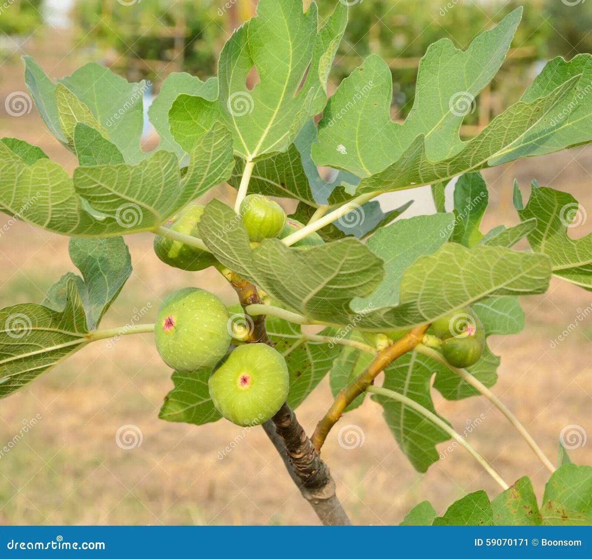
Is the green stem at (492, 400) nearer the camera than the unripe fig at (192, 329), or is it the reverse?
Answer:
The unripe fig is the nearer one.
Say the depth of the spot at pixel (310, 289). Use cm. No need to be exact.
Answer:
About 46 centimetres.
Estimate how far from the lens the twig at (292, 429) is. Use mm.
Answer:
The twig at (292, 429) sits about 551 millimetres away.
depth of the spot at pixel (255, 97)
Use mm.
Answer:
It's 537 millimetres away.
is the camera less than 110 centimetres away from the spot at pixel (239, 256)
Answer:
yep
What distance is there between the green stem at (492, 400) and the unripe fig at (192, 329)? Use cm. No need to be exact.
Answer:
approx 19 centimetres
